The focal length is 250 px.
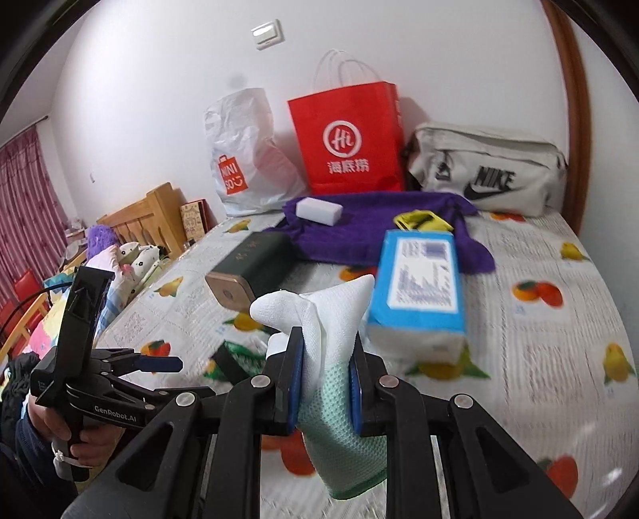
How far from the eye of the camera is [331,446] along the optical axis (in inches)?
3.03

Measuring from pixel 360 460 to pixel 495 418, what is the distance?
0.537 feet

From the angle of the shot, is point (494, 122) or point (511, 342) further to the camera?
point (494, 122)

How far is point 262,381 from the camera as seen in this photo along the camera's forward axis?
0.075 m

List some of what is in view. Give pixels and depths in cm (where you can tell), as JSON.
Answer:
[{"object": "white glove", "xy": [319, 319], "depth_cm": 11.1}, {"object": "blue box", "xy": [419, 288], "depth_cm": 22.2}, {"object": "purple cloth", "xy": [380, 227]}, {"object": "table", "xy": [538, 359]}]

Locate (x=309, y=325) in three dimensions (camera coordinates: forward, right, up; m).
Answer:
(0.108, -0.007, -0.024)

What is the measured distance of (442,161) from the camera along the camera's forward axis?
1.399 ft

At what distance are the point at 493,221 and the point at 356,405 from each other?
0.477 m

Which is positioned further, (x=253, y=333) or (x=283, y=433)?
(x=253, y=333)

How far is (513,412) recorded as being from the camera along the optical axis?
5.65 inches

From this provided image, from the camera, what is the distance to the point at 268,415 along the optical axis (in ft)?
0.212

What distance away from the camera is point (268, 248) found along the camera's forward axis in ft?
1.121

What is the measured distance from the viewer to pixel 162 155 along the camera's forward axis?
2.770 ft

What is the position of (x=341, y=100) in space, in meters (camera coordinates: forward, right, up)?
(0.425, 0.035, 0.357)

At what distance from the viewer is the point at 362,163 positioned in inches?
19.61

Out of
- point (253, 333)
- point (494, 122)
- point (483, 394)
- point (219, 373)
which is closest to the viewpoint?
point (483, 394)

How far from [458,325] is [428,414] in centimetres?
14.2

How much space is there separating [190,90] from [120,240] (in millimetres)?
1339
